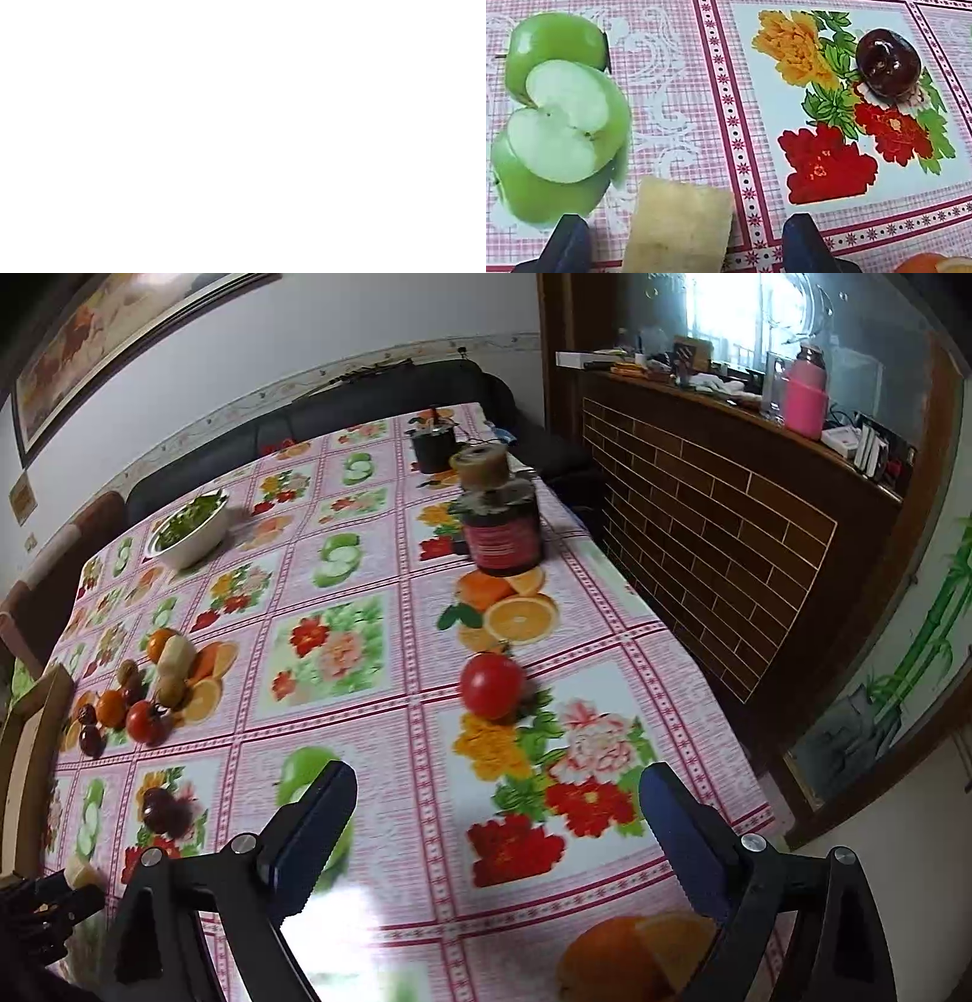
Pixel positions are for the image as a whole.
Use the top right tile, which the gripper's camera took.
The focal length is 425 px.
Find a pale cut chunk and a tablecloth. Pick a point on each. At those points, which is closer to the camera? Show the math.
Pale cut chunk: at (678, 237), depth: about 10.3 cm
Tablecloth: at (672, 46), depth: about 16.6 cm
Depths: 10.3 < 16.6
Closer: pale cut chunk
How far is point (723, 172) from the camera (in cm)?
14.3
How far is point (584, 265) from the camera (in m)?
0.106
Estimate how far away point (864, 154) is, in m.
0.155
